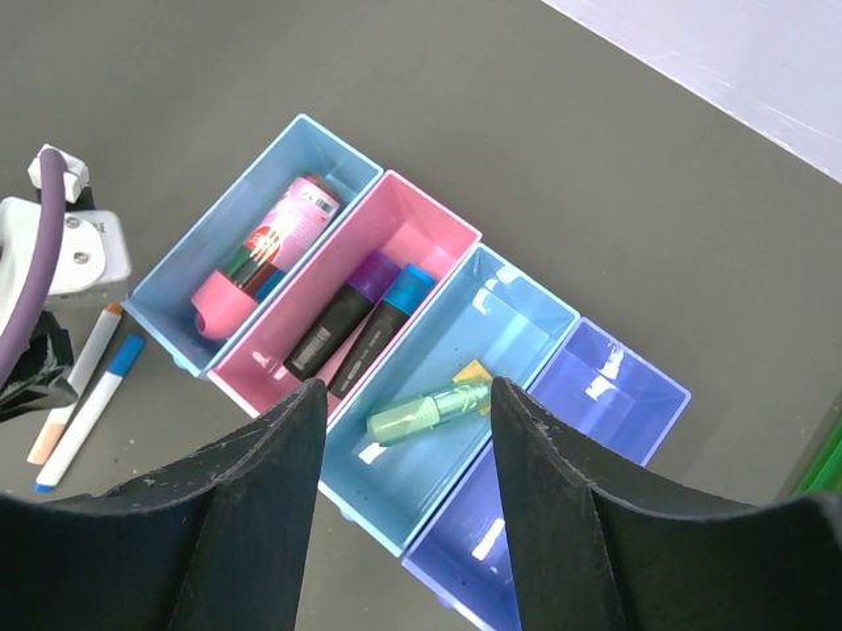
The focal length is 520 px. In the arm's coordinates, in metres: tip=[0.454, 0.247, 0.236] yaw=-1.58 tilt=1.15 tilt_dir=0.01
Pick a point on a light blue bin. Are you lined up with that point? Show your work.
Light blue bin: pixel (305, 147)
Spot straight below the gripper: (423, 433)
Offset right in the image ≈ -0.081 m
Offset up in the image ≈ 0.190 m
Image right, in the arm's axes = (cos(yaw), sin(yaw)) = (cos(-1.58), sin(-1.58)) = (-0.009, -1.000)
Image up, in the arm's axes = (-sin(yaw), cos(yaw)) = (1.000, -0.009)
Move = offset right · image right + offset up · image up = -0.081 · (-0.009, -1.000) + 0.190 · (1.000, -0.009) = (0.191, 0.079) m
Target = tip + move = (0.454, 0.247) + (0.191, 0.079) = (0.645, 0.326) m
Length of the move = √(0.191² + 0.079²) = 0.207 m
Lined up (within 0.02 m)? 0.207 ≥ 0.02, so no
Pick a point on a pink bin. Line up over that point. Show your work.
Pink bin: pixel (399, 222)
Spot straight below the gripper: (423, 433)
Offset right in the image ≈ -0.018 m
Offset up in the image ≈ 0.153 m
Image right, in the arm's axes = (cos(yaw), sin(yaw)) = (cos(-1.58), sin(-1.58)) = (-0.009, -1.000)
Image up, in the arm's axes = (-sin(yaw), cos(yaw)) = (1.000, -0.009)
Move = offset right · image right + offset up · image up = -0.018 · (-0.009, -1.000) + 0.153 · (1.000, -0.009) = (0.153, 0.017) m
Target = tip + move = (0.454, 0.247) + (0.153, 0.017) = (0.607, 0.264) m
Length of the move = √(0.153² + 0.017²) = 0.154 m
Already lined up (within 0.02 m)? 0.154 ≥ 0.02, so no
